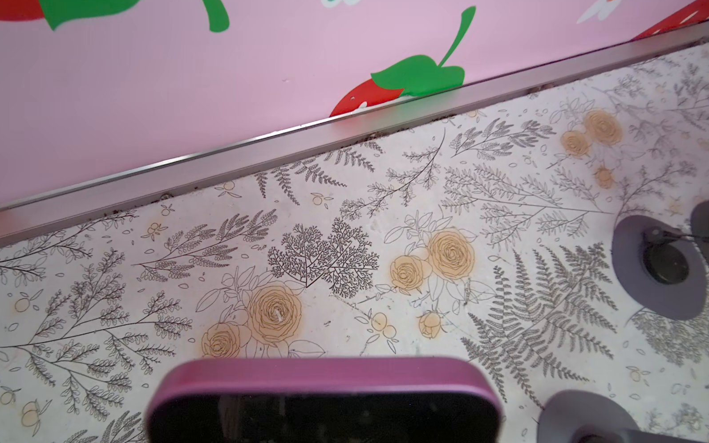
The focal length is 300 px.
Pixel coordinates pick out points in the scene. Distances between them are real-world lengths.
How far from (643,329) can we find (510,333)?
0.372ft

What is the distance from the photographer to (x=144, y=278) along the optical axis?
203 millimetres

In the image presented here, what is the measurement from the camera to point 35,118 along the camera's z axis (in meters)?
0.177

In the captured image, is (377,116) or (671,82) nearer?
(377,116)

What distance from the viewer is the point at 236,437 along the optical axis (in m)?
0.060

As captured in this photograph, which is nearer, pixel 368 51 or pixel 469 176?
pixel 368 51

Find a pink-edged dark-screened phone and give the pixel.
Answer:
[322,421]

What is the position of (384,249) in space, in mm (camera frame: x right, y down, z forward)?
(22, 22, 244)

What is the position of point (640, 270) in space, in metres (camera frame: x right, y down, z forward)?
(0.241, 0.040, 0.279)

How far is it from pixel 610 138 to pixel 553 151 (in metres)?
0.066

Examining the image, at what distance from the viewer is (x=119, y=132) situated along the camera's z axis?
0.691ft

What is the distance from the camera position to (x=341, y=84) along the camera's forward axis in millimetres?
268

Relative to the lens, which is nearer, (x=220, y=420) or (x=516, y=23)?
(x=220, y=420)

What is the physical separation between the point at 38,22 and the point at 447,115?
0.974 ft

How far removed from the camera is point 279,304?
21.4 cm

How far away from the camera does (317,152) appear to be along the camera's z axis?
26.8 cm

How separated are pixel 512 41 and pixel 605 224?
0.598ft

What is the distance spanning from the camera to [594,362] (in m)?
0.243
